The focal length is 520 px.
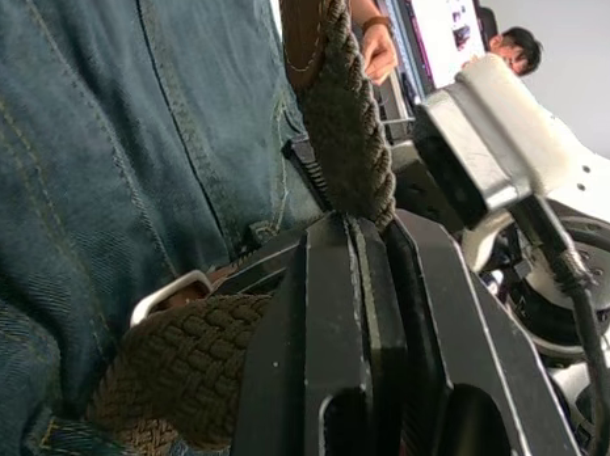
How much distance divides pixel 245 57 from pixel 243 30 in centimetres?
1.6

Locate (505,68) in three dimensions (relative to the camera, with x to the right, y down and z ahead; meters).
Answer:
(0.062, -0.049, 0.153)

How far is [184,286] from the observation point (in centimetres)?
17.6

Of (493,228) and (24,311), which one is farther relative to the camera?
(493,228)

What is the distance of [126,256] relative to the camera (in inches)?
6.52

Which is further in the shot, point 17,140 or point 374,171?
point 17,140

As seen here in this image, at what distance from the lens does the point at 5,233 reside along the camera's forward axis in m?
0.131

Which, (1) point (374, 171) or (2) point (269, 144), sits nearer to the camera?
(1) point (374, 171)

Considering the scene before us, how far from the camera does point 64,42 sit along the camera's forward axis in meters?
0.161

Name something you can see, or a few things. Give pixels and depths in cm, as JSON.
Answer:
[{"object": "braid", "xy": [345, 117], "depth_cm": 8.7}]

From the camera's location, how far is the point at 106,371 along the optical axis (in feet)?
0.481

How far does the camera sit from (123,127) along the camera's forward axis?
0.179 m

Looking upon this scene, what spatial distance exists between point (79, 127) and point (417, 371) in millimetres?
134

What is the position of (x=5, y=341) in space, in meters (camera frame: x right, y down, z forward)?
(-0.069, 0.026, 0.125)

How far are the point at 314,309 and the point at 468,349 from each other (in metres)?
0.019

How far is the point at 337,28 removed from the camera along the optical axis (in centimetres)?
8.3

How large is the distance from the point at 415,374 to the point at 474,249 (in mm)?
125

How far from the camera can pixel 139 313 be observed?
15.9 cm
